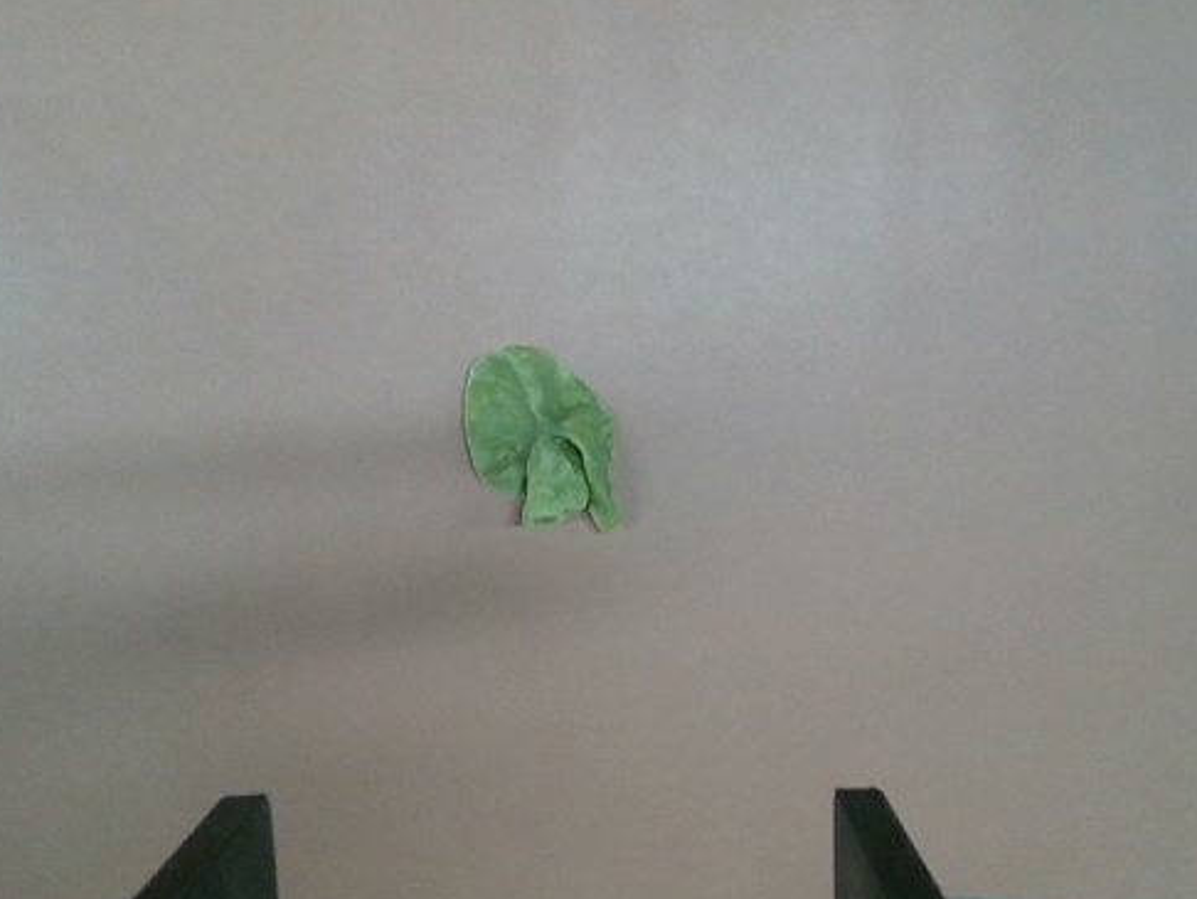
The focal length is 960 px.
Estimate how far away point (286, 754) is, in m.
0.624
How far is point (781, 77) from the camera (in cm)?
57.3
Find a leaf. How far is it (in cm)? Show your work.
Pixel: (540, 429)
Edges: (535, 347), (545, 524)
Size in the image = √((545 - 535)² + (524 - 347)²) = 177 px
Physical size ≈ 11.0 cm
Depth = focal length · physical size / size in the image = 960 · 11.0 / 177 = 59.7 cm
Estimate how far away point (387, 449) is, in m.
0.598
